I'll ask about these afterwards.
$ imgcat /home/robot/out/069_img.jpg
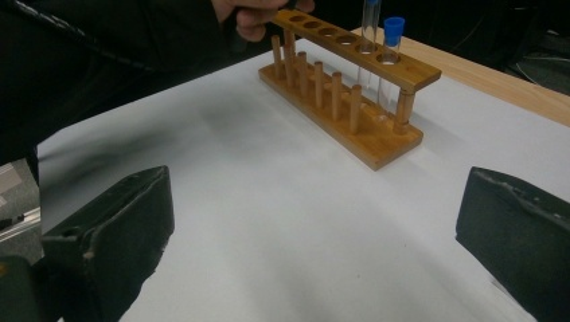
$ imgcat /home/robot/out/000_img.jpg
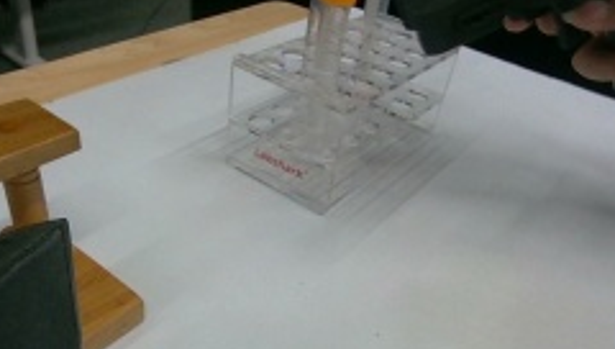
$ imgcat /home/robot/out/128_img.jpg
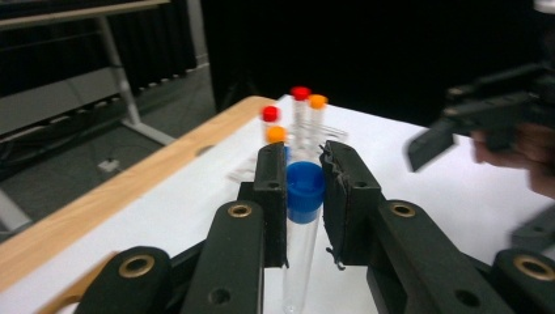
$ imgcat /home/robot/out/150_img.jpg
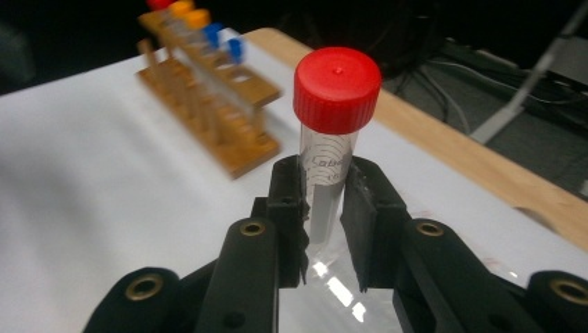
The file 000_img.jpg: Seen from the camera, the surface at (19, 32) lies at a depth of 1709 millimetres.
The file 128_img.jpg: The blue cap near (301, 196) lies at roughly 89 millimetres from the camera.
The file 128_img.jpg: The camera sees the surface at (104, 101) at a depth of 2021 millimetres.
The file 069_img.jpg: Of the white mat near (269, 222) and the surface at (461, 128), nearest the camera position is the white mat near (269, 222).
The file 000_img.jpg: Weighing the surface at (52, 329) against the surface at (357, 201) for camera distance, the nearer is the surface at (52, 329).
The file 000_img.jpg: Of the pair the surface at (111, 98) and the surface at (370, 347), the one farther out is the surface at (111, 98).
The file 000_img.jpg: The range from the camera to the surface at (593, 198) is 396 millimetres.
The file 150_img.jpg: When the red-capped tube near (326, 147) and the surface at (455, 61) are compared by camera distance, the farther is the surface at (455, 61).
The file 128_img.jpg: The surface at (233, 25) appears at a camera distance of 1342 millimetres.
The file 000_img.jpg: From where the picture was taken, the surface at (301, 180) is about 340 millimetres away.
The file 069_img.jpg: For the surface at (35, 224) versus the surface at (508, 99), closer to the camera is the surface at (508, 99).
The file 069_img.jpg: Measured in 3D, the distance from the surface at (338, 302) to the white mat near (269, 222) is 87 millimetres.
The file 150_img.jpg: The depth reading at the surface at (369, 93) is 58 millimetres.
